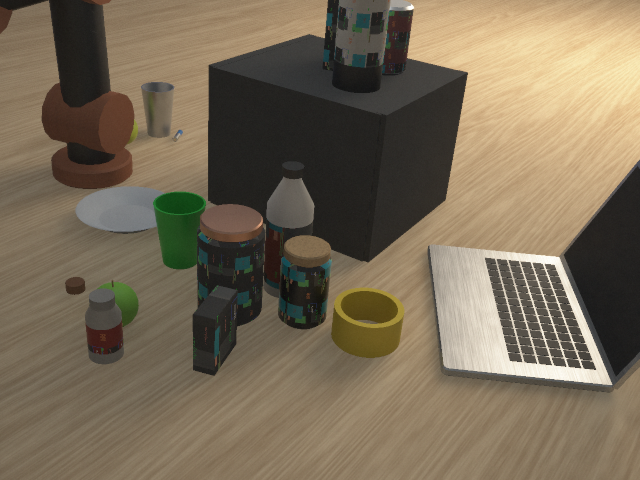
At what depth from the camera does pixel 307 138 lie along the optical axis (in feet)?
3.769

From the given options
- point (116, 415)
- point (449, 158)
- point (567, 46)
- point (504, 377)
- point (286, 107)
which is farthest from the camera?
point (567, 46)

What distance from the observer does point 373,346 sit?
961mm

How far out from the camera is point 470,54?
233.4 cm

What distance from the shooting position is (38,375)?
0.892 m

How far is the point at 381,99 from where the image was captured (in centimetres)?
112.2

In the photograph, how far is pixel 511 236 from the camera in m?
1.294

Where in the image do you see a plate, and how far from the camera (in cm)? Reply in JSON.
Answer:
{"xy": [119, 209], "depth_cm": 126.2}

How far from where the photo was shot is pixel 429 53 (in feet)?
7.569

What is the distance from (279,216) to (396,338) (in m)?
0.225

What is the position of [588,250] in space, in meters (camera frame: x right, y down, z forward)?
(0.410, 0.016, 1.143)

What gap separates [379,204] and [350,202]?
4.5cm

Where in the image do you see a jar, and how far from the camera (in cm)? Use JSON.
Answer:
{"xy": [304, 282], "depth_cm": 96.9}

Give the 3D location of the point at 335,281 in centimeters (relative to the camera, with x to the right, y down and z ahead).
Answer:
(2.3, 6.2, 112.5)

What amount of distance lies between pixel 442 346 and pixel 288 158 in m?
0.396

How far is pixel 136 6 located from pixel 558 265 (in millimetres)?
1881

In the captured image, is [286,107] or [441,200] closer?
[286,107]

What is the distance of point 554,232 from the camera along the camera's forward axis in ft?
4.331

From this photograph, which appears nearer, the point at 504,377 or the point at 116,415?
the point at 116,415
